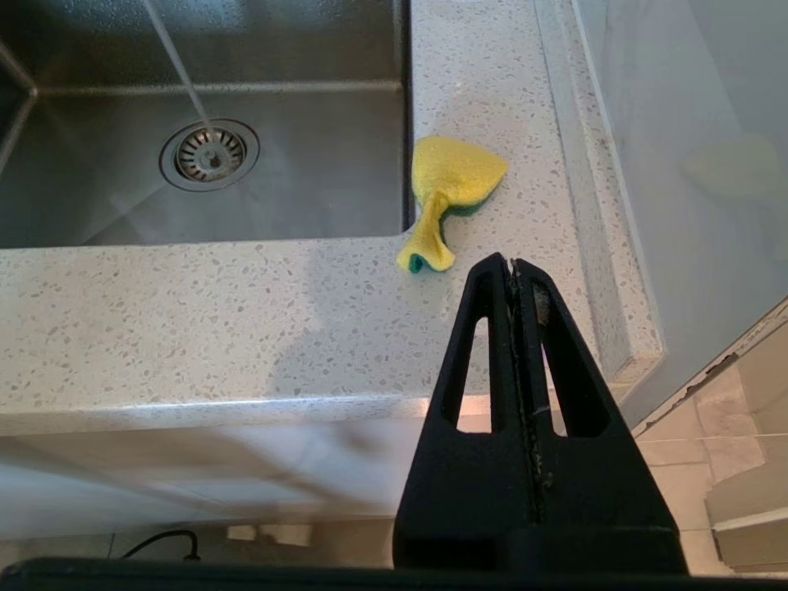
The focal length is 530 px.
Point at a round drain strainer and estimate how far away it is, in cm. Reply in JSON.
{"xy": [207, 157], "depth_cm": 61.7}
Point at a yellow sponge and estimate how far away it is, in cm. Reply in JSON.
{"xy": [459, 171], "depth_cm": 29.5}
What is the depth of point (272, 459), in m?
0.327
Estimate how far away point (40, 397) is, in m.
0.244
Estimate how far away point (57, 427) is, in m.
0.255
